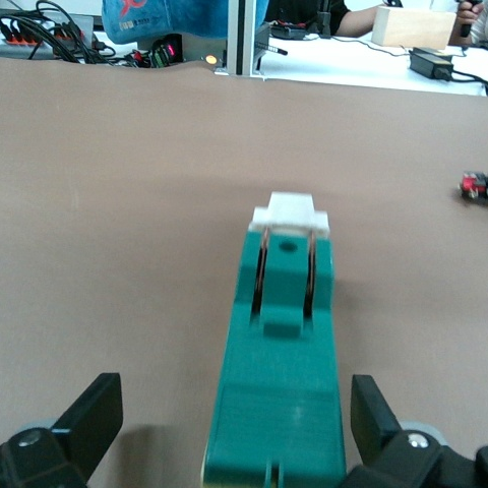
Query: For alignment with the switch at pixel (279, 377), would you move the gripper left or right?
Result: right
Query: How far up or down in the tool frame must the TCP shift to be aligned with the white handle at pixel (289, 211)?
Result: Up: 0.077m
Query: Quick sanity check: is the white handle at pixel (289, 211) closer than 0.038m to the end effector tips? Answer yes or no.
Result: No
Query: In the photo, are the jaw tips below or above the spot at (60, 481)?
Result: Above
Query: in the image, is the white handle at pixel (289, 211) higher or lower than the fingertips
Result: Higher
